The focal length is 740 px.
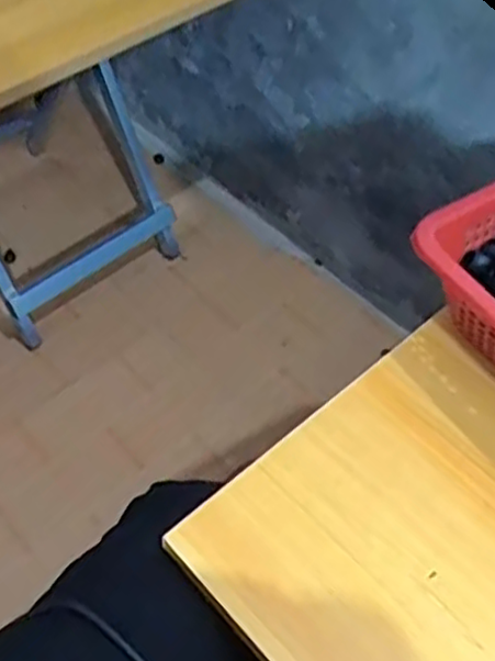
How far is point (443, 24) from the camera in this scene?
808mm

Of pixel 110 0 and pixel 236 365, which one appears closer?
pixel 110 0

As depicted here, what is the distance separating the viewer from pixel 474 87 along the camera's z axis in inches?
32.10

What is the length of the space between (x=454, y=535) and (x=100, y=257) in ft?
2.56

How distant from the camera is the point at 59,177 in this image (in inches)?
49.07

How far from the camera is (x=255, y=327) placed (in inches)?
43.95

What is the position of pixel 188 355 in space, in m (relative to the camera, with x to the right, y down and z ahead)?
(-0.087, 0.036, 1.082)

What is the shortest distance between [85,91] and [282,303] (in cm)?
51.9

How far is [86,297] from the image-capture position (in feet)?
3.71

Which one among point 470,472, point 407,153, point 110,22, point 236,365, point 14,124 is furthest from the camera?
point 14,124

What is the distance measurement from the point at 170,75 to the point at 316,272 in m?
0.40

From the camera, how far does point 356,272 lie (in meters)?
1.12

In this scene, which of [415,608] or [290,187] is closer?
[415,608]

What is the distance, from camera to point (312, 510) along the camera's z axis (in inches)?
15.46

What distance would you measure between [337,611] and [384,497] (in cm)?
6.7

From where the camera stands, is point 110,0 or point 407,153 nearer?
point 110,0

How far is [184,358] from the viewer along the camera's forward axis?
1079 millimetres

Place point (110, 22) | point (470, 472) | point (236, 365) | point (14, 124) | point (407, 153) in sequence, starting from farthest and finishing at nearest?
point (14, 124) → point (236, 365) → point (407, 153) → point (110, 22) → point (470, 472)

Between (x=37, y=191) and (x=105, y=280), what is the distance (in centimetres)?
22.4

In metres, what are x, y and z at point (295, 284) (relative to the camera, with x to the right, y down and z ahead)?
(0.074, -0.071, 1.155)

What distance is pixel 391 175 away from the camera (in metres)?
0.98

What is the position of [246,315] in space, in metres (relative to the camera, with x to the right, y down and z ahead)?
(-0.002, -0.023, 1.130)
